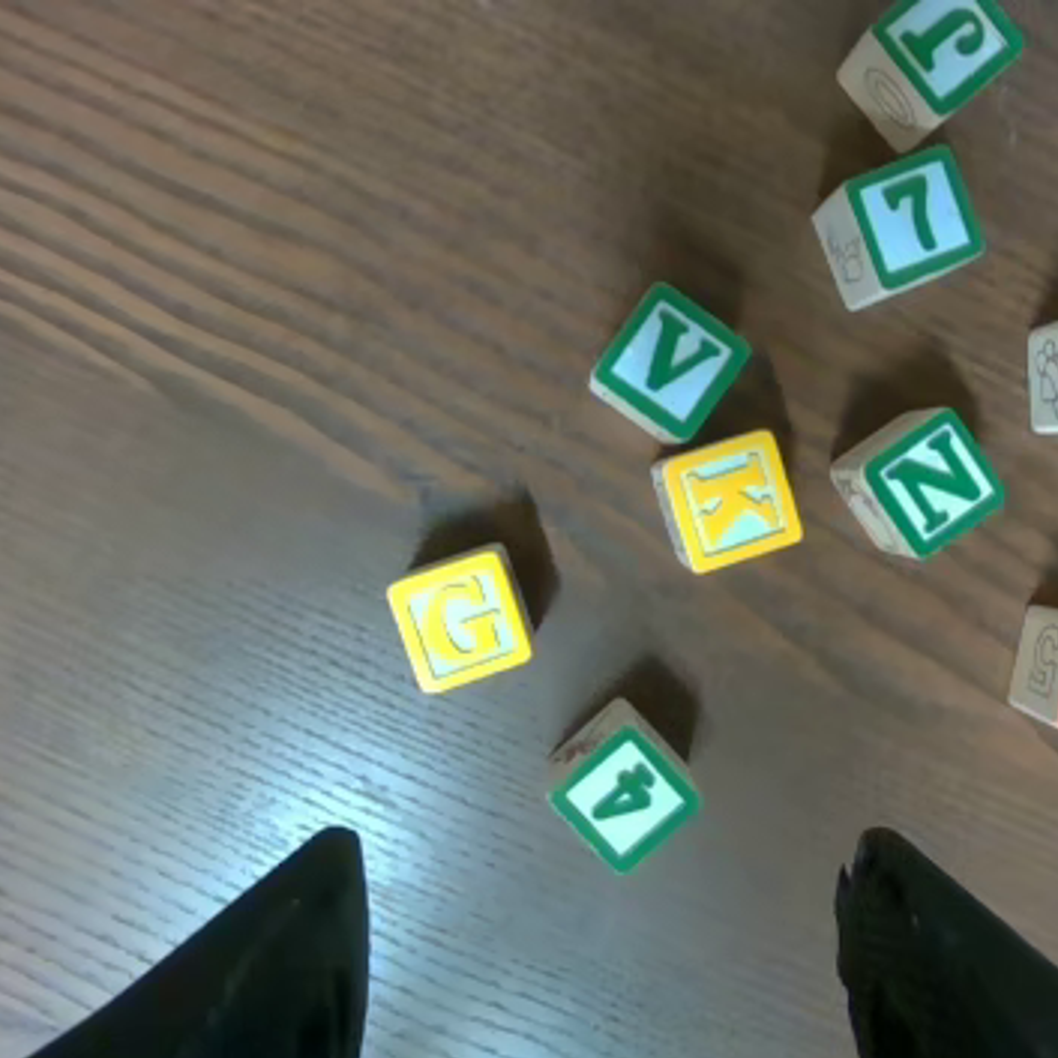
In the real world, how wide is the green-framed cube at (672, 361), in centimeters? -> 2.9
